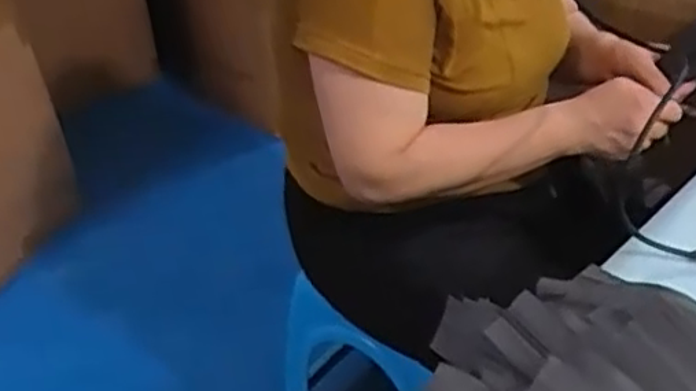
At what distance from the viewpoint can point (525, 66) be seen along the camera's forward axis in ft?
2.85

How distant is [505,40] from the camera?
2.733 ft

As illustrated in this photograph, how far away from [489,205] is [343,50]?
12.01 inches

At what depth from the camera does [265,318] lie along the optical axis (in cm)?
155.3

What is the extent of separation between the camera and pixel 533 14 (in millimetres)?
892

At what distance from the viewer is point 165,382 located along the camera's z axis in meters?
1.60

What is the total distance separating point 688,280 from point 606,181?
366 millimetres

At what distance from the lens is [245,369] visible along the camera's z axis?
1563 mm

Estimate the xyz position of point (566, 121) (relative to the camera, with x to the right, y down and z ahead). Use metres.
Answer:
(0.216, -0.073, 0.774)

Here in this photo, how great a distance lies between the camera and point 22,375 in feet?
5.48

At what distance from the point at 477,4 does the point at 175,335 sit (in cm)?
108.4

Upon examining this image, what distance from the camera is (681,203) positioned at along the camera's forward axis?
0.69m

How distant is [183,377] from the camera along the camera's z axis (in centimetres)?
160.0

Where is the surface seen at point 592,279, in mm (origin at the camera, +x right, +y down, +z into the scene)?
(186, 63, 592)

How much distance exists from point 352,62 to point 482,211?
0.996ft

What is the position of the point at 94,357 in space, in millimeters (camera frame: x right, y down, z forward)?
(-487, 315, 1652)
